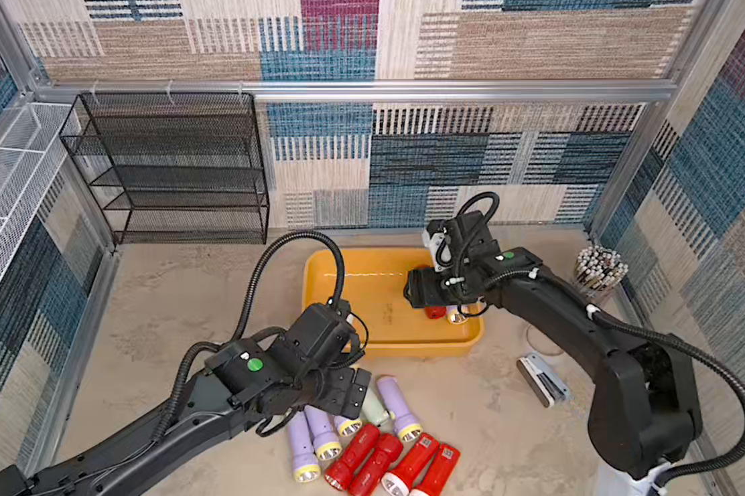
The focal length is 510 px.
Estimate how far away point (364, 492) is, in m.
0.821
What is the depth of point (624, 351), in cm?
51.1
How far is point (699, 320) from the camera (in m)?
0.925
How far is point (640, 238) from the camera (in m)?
1.089
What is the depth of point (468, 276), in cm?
71.5
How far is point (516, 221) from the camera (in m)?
1.262
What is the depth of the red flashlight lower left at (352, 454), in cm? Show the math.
Endpoints: (332, 485), (371, 424)
Physical size ≈ 11.9 cm
Apparent size = √((371 - 332)² + (485 - 424)²) = 72 px
Distance = focal length × physical size / apparent size = 510 × 11.9 / 72 = 84.3 cm
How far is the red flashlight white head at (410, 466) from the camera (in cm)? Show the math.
Endpoints: (389, 495), (432, 438)
Physical size ≈ 11.7 cm
Apparent size = √((432 - 389)² + (495 - 438)²) = 71 px
Distance = focal length × physical size / apparent size = 510 × 11.7 / 71 = 84.0 cm
